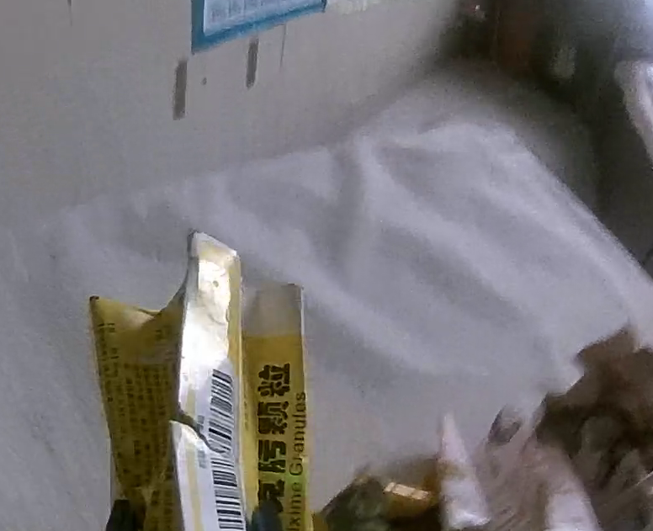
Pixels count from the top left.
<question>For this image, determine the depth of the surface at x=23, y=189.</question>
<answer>About 46.2 centimeters</answer>
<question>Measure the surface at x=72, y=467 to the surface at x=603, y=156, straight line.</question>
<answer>About 204.4 centimeters</answer>
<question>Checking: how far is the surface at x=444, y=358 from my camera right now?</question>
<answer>About 27.2 centimeters</answer>
